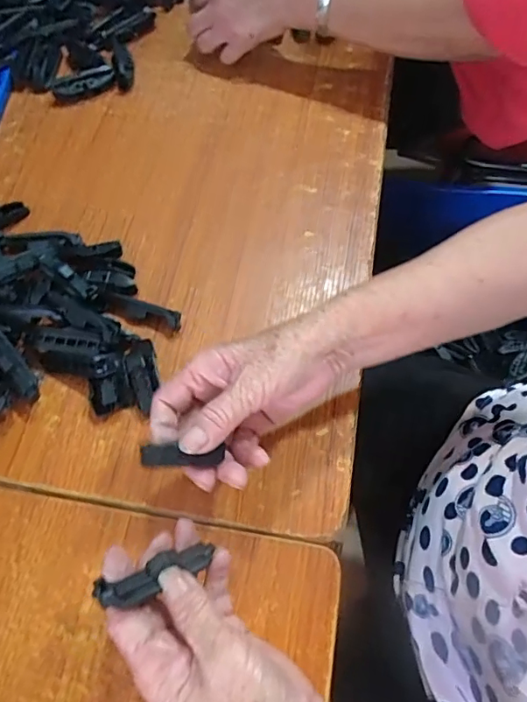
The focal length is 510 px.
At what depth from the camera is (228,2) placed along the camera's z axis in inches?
21.60

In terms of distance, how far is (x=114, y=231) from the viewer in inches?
19.30

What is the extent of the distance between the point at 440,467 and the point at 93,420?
305 mm

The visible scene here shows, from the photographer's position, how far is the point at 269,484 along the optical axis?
0.388 m

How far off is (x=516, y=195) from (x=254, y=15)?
0.594 metres

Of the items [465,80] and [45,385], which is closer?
[45,385]

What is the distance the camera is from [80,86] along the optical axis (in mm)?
558

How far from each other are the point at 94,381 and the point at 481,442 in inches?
13.09

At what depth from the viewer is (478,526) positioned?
33.8cm

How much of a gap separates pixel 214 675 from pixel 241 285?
30.0cm

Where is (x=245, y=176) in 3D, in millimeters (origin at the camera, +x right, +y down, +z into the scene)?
(-18, -179, 521)

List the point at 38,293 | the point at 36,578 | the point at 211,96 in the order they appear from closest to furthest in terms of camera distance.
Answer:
the point at 36,578 → the point at 38,293 → the point at 211,96

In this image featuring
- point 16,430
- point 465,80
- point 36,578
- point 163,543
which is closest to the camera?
point 163,543

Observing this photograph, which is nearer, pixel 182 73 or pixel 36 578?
pixel 36 578

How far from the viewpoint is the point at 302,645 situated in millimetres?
341

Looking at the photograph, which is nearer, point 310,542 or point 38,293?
point 310,542

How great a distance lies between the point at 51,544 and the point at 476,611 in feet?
0.971

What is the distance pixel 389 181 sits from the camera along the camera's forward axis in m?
0.904

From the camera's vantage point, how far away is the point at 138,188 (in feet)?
1.673

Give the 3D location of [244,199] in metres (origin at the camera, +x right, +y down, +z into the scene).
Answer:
(-0.019, -0.152, 0.509)

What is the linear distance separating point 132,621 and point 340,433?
20.0 centimetres

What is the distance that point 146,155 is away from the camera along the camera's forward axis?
532 mm

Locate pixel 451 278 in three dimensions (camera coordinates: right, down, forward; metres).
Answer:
(0.127, -0.049, 0.343)
